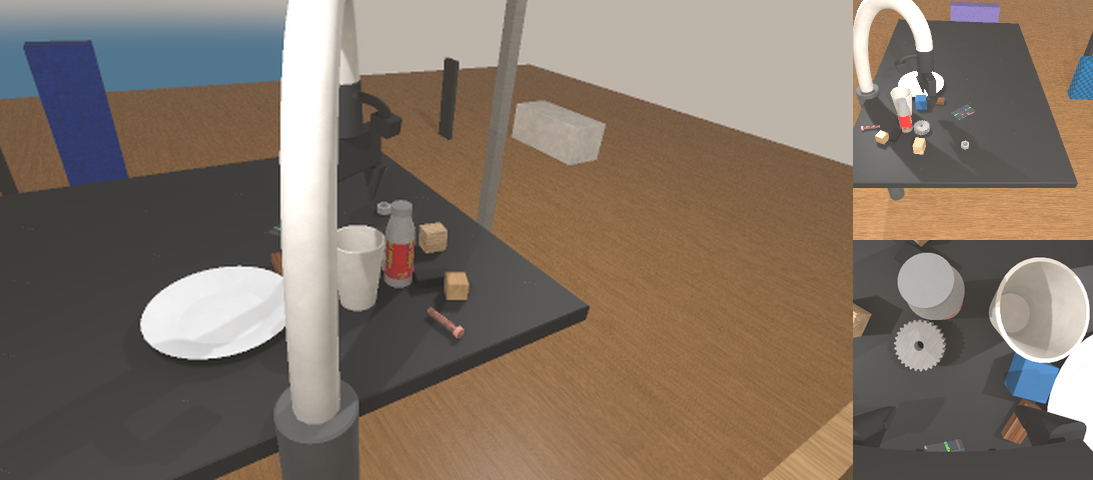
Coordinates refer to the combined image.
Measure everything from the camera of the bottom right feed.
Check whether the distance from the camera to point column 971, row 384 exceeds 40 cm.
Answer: no
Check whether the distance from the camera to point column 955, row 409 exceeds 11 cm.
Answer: yes
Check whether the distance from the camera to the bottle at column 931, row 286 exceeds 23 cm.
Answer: no
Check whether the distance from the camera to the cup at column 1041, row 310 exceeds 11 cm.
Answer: yes
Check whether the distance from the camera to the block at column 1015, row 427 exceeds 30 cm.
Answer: no
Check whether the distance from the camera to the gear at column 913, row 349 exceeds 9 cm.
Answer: yes
